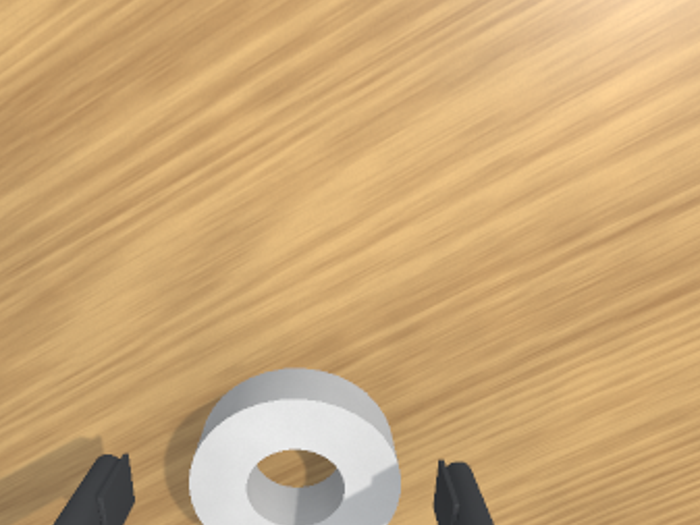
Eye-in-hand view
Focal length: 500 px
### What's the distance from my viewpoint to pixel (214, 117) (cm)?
Close to 14.1 centimetres.

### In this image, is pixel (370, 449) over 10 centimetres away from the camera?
Yes

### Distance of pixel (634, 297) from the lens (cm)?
16.6 centimetres, roughly.

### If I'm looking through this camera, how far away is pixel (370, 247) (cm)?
Estimated at 15.5 centimetres.

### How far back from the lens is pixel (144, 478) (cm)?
I'd estimate 17.4 centimetres.

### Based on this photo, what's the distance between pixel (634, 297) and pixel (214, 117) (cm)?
About 14.0 centimetres, straight-line.

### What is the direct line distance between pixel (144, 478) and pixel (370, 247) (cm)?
Just about 11.8 centimetres.

